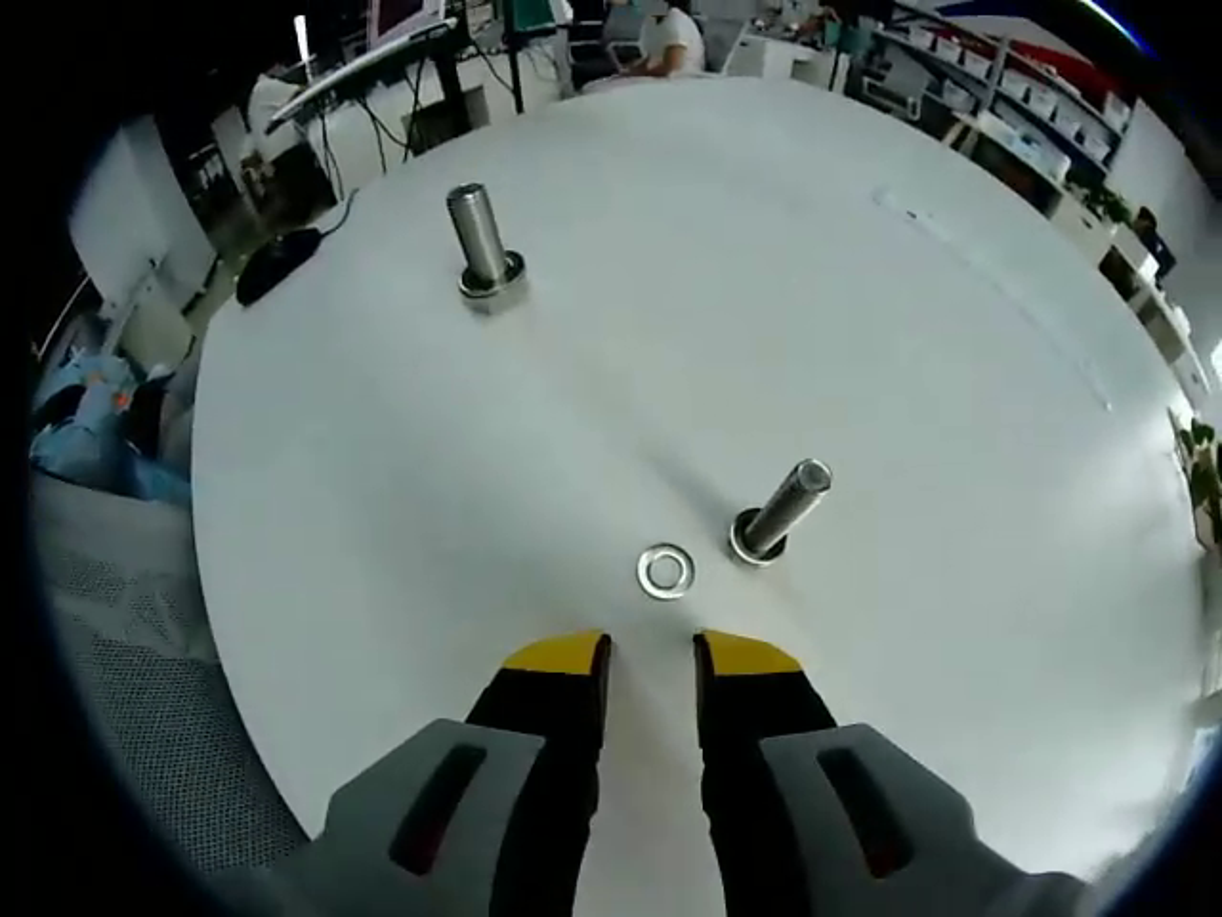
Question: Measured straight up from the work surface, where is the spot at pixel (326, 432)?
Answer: 0 mm.

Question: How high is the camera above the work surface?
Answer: 136 mm.

